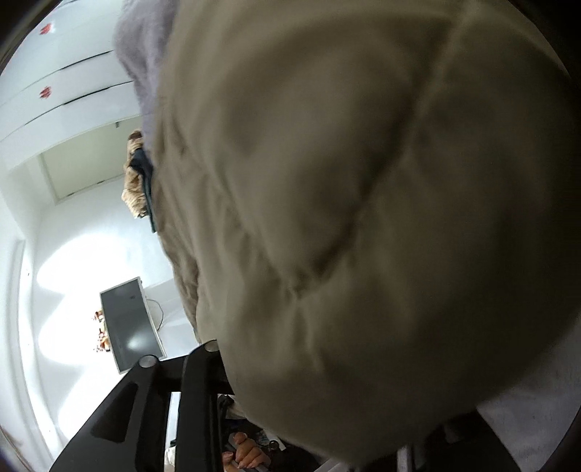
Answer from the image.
### the spot at x=146, y=240 or the spot at x=102, y=339 nearer to camera
spot at x=102, y=339

### From the camera, how far is the spot at x=149, y=244, in meters? Number only.
1.89

### Is the spot at x=159, y=322 or is the spot at x=119, y=157 the farther one from the camera?
spot at x=119, y=157

### Compared with the spot at x=242, y=429, is the spot at x=142, y=343 farther from the camera?
Yes

### Calculate the distance from the spot at x=146, y=240 to the spot at x=149, y=244. Answer in meters. Number only.
0.07

### What is the distance between the spot at x=102, y=339 and the spot at x=242, y=429, measured point to point, in meters? Number only.
1.57

